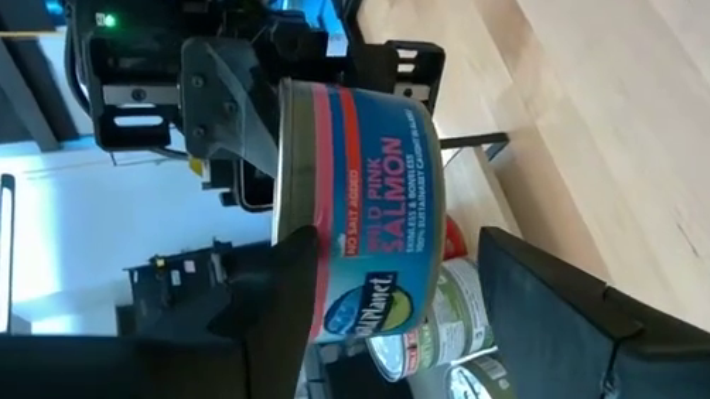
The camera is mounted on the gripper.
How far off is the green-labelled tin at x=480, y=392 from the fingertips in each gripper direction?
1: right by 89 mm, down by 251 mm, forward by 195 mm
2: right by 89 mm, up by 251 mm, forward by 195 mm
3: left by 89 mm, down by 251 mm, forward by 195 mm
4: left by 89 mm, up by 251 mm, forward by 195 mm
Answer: 1: right by 89 mm, down by 251 mm, forward by 195 mm
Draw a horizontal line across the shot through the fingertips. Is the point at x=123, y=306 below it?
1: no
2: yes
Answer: 2: yes
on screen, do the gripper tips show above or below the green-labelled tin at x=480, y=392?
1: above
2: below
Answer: 1: above
